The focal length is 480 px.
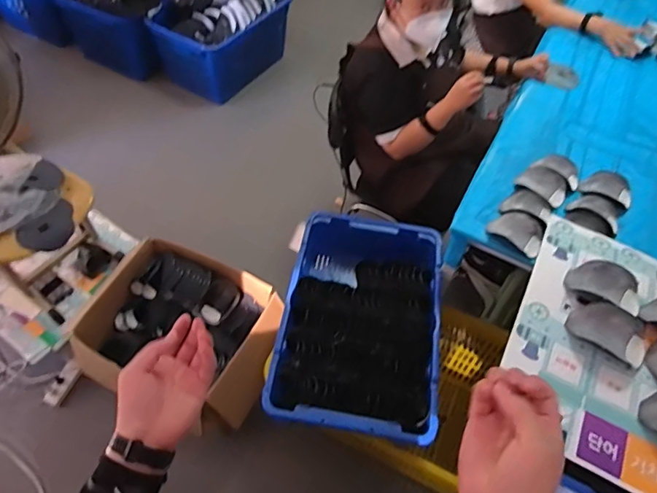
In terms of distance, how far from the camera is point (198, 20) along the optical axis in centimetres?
257.0

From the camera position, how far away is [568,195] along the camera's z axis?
1.366 m

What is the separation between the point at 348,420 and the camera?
118.6 cm

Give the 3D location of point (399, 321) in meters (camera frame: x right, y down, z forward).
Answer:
(0.200, 0.211, 1.353)

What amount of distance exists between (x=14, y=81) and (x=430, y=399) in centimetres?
138.0

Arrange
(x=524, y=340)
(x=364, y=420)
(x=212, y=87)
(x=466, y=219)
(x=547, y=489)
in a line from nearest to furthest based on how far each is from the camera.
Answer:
(x=547, y=489) < (x=524, y=340) < (x=364, y=420) < (x=466, y=219) < (x=212, y=87)

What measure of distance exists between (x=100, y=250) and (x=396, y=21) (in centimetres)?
127.9

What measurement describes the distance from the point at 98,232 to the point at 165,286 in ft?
1.491

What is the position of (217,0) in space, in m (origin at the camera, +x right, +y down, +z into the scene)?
(-0.603, -1.339, 2.608)

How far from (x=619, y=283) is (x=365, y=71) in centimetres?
96.2

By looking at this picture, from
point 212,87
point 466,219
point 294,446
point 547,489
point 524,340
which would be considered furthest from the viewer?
point 212,87

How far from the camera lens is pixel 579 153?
1.513m

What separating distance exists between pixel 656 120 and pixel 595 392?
1234mm

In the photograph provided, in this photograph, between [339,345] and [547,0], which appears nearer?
[339,345]

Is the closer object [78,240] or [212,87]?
[78,240]

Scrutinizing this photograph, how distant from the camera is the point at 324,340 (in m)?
1.326

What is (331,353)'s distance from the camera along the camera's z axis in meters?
1.304

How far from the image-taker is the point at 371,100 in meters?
1.573

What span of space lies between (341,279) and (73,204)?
0.861 m

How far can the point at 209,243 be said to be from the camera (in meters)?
2.483

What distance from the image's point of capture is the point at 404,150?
1545 millimetres

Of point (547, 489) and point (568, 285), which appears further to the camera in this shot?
point (568, 285)

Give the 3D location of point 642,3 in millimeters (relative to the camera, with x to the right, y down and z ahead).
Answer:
(1386, -1075, 2118)
